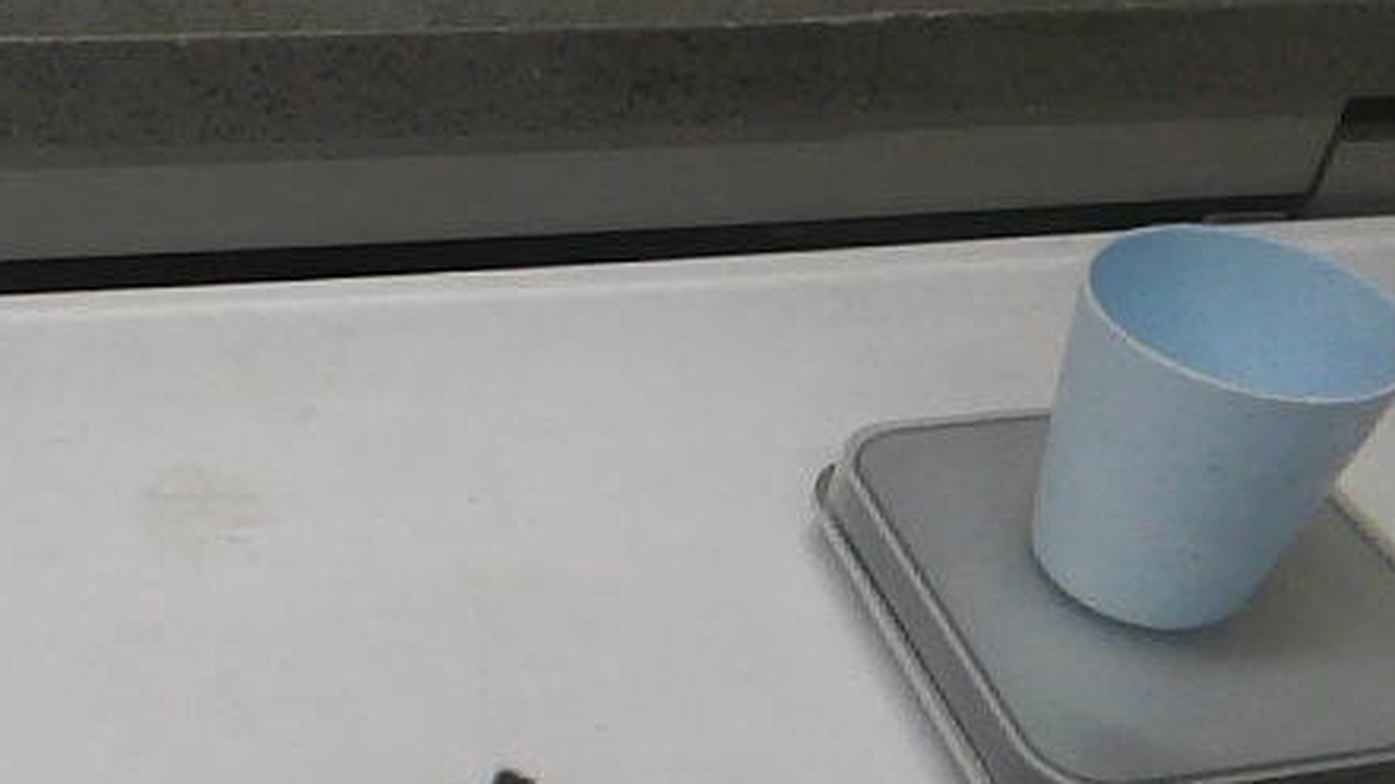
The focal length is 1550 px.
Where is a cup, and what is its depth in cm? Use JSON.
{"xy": [1203, 422], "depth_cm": 35.4}
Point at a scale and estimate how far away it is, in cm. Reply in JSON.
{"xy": [1355, 719], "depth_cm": 38.8}
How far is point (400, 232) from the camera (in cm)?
59.7
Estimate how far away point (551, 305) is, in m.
0.585
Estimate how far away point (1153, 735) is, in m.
0.382
